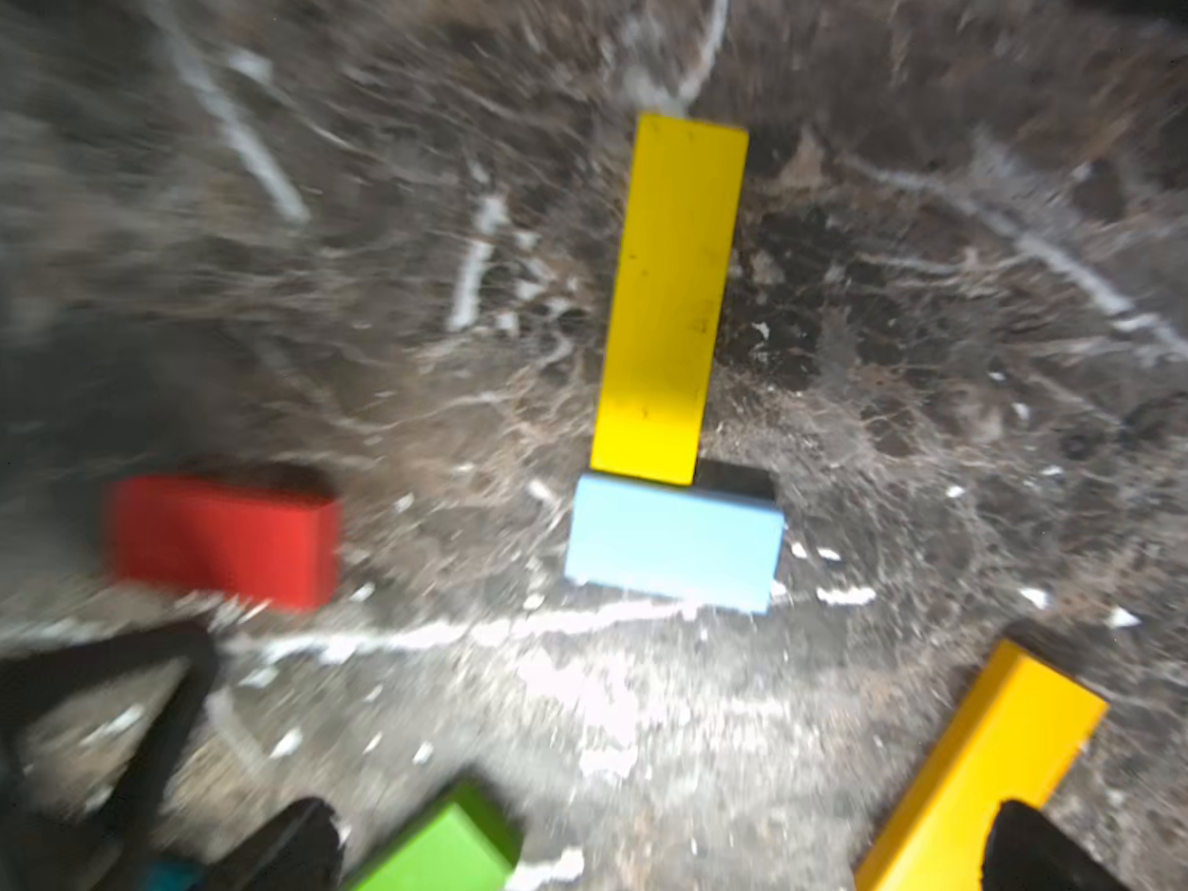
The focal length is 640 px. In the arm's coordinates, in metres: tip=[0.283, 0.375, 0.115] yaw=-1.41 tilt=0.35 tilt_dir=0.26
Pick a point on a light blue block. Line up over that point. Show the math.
Light blue block: pixel (686, 544)
Spot straight below the gripper: (670, 605)
Offset right in the picture ≈ 0.005 m
Offset up in the picture ≈ 0.016 m
Picture right, in the arm's axes = (cos(yaw), sin(yaw)) = (cos(-1.41), sin(-1.41)) = (0.160, -0.987)
Picture up, in the arm's axes = (-sin(yaw), cos(yaw)) = (0.987, 0.160)
Move = offset right × picture right + offset up × picture up = 0.005 × (0.160, -0.987) + 0.016 × (0.987, 0.160) = (0.017, -0.002) m
New position = tip + move = (0.283, 0.375) + (0.017, -0.002) = (0.300, 0.373) m
Length of the move = √(0.017² + (-0.002)²) = 0.017 m
Already lined up (within 0.02 m)? 0.017 < 0.02, so yes
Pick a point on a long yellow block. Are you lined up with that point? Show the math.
Long yellow block: pixel (686, 156)
Spot straight below the gripper: (670, 605)
Offset right in the picture ≈ 0.002 m
Offset up in the picture ≈ 0.115 m
Picture right, in the arm's axes = (cos(yaw), sin(yaw)) = (cos(-1.41), sin(-1.41)) = (0.160, -0.987)
Picture up, in the arm's axes = (-sin(yaw), cos(yaw)) = (0.987, 0.160)
Move = offset right × picture right + offset up × picture up = 0.002 × (0.160, -0.987) + 0.115 × (0.987, 0.160) = (0.114, 0.016) m
New position = tip + move = (0.283, 0.375) + (0.114, 0.016) = (0.397, 0.391) m
Length of the move = √(0.114² + 0.016²) = 0.115 m
Lined up (within 0.02 m)? 0.115 ≥ 0.02, so no
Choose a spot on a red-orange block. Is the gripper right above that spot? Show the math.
Red-orange block: pixel (198, 532)
Spot straight below the gripper: (670, 605)
Offset right in the picture ≈ -0.139 m
Offset up in the picture ≈ 0.017 m
Picture right, in the arm's axes = (cos(yaw), sin(yaw)) = (cos(-1.41), sin(-1.41)) = (0.160, -0.987)
Picture up, in the arm's axes = (-sin(yaw), cos(yaw)) = (0.987, 0.160)
Move = offset right × picture right + offset up × picture up = -0.139 × (0.160, -0.987) + 0.017 × (0.987, 0.160) = (-0.005, 0.140) m
New position = tip + move = (0.283, 0.375) + (-0.005, 0.140) = (0.278, 0.515) m
Length of the move = √((-0.005)² + 0.140²) = 0.140 m
Lined up (within 0.02 m)? 0.140 ≥ 0.02, so no
